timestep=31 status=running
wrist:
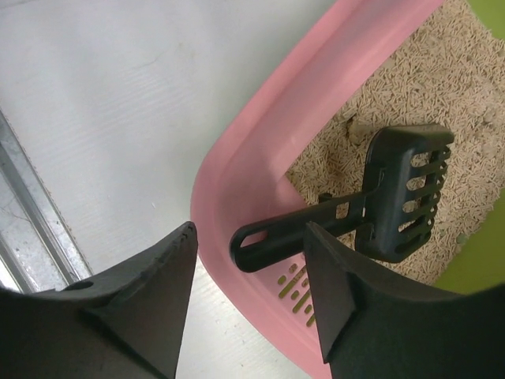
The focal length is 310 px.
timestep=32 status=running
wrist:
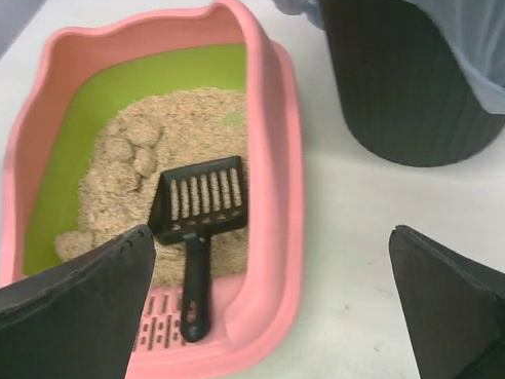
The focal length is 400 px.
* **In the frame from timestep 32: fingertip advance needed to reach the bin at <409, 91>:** 18.3 cm
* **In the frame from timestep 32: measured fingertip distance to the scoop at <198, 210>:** 29.2 cm
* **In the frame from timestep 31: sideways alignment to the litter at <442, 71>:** Right: 16.9 cm
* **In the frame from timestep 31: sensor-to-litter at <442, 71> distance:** 27.1 cm
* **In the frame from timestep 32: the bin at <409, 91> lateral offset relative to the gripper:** Right: 10.8 cm
